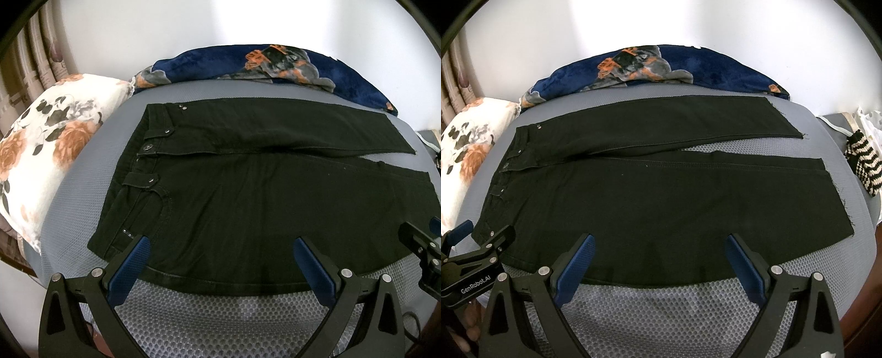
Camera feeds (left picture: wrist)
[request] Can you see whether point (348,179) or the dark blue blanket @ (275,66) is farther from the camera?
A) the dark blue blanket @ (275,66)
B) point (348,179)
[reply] A
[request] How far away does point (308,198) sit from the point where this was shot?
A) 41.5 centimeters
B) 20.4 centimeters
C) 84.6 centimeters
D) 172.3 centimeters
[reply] B
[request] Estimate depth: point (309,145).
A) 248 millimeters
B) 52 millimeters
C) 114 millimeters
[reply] A
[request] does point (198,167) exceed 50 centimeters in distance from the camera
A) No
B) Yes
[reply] A
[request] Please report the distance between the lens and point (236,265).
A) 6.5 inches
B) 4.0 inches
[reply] A
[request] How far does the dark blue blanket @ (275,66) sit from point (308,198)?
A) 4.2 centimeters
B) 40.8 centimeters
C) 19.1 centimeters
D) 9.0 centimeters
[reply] B
